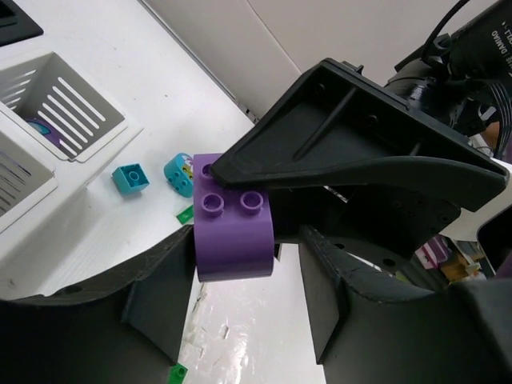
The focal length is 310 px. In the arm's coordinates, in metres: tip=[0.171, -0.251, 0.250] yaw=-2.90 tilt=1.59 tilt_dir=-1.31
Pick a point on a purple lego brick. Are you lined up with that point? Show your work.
Purple lego brick: pixel (234, 231)
Where the gripper would land if lowered straight down: (63, 339)
Error right in the picture ≈ -0.017 m (measured parallel to the ground, though from here the point appears right of the landing spot)
Error up in the picture ≈ -0.015 m (measured parallel to the ground, though from here the point appears above the landing spot)
Picture right, in the arm's axes = (cos(yaw), sin(yaw)) = (cos(-2.90), sin(-2.90)) = (-0.971, -0.239)
Picture up, in the arm's axes = (-sin(yaw), cos(yaw)) = (0.239, -0.971)
Move = error right × picture right + error up × picture up = -0.017 × (-0.971, -0.239) + (-0.015) × (0.239, -0.971) = (0.013, 0.019) m
Target = tip + move = (0.171, -0.251) + (0.013, 0.019) = (0.184, -0.232) m
Length of the move = √(0.013² + 0.019²) = 0.023 m
Lined up (within 0.02 m)? 0.023 ≥ 0.02, so no
